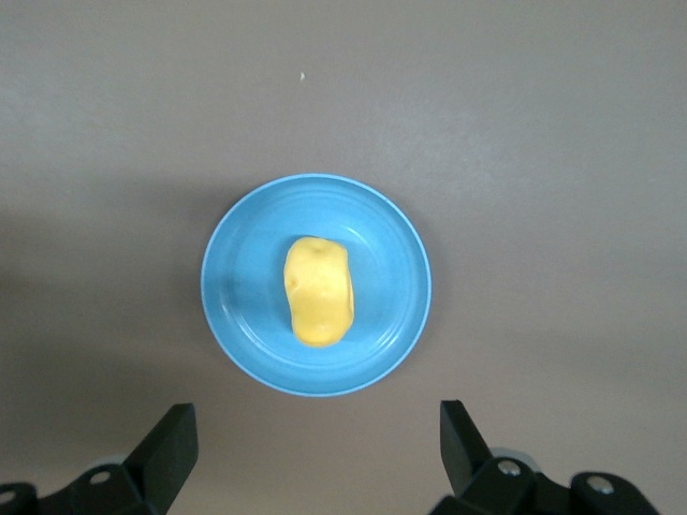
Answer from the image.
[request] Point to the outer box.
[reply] outer box not visible
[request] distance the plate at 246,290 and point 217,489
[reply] 8.3 inches
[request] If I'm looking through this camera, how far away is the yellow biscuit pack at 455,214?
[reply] not found
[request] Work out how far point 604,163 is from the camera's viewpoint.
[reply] 13.6 inches
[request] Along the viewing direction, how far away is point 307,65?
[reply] 13.3 inches
